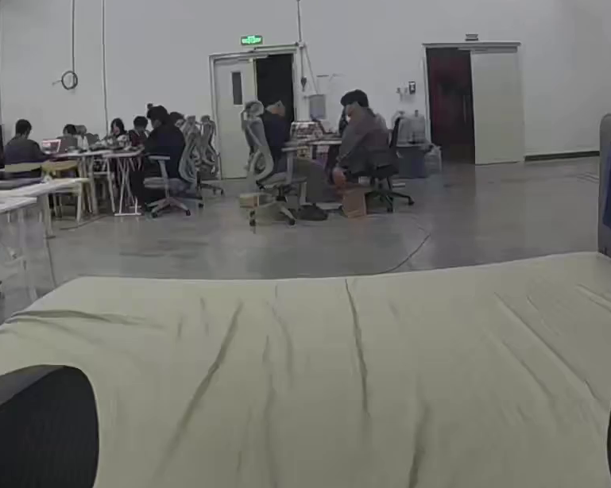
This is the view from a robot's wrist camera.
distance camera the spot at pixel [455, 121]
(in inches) 277.2 inches, roughly.
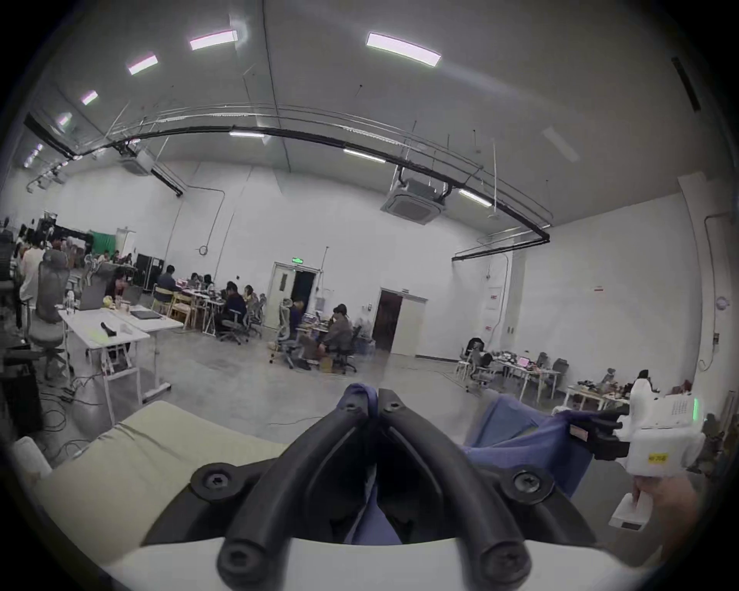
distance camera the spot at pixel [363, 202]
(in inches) 281.2 inches, roughly.
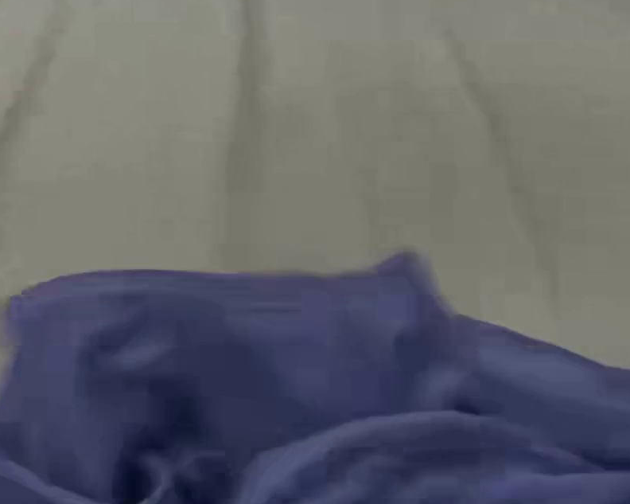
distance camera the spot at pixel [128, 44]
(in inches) 10.9 inches, roughly.
